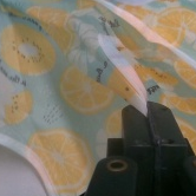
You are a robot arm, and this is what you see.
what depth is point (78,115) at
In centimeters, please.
approximately 20.7 centimeters

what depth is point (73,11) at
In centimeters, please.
approximately 17.5 centimeters

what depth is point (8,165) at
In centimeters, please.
approximately 20.6 centimeters

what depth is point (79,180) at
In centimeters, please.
approximately 19.0 centimeters

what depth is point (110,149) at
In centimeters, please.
approximately 8.9 centimeters

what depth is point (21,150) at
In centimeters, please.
approximately 19.7 centimeters

